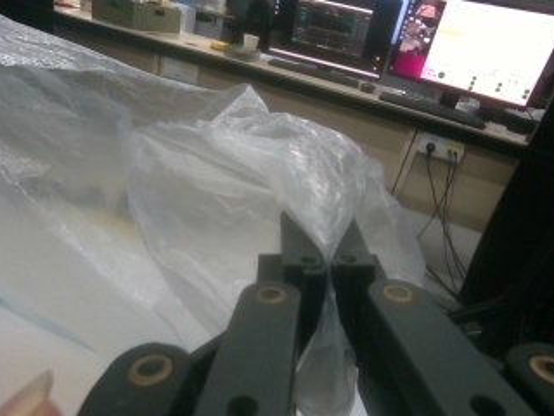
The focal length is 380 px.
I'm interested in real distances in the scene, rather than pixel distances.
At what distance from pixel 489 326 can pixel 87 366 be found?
1.364m

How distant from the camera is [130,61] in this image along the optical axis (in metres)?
1.782

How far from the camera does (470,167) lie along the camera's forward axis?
5.056ft

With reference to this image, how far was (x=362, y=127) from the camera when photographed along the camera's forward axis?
5.392 feet

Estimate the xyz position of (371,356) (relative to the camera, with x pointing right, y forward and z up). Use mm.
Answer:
(18, 73, -29)

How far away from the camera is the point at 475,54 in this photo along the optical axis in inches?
62.84

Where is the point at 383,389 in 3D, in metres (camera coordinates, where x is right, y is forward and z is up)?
(0.019, 0.066, -0.032)

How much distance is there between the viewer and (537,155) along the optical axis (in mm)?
1055

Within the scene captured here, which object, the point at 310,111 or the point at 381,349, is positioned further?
the point at 310,111

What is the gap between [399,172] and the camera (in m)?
1.678

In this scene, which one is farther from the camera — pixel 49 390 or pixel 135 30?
pixel 135 30

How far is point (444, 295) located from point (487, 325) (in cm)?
42.0

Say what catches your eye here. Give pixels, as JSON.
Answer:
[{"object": "bag", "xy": [260, 182]}]

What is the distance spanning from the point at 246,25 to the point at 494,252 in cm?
154.0

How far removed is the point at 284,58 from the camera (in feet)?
6.632

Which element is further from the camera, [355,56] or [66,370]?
[355,56]

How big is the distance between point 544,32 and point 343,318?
6.090 ft

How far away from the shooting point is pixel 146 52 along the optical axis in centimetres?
173.3
